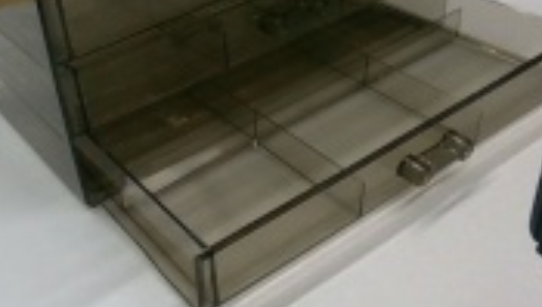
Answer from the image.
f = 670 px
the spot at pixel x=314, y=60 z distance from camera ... 38.0 cm.
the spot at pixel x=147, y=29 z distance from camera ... 27.3 cm.
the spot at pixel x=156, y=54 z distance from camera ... 28.2 cm.
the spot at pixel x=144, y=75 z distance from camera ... 28.2 cm.
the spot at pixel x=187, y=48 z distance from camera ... 29.1 cm.
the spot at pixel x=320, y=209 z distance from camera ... 26.2 cm.
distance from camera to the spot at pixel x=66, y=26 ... 25.0 cm.
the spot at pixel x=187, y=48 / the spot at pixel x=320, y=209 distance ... 9.1 cm.
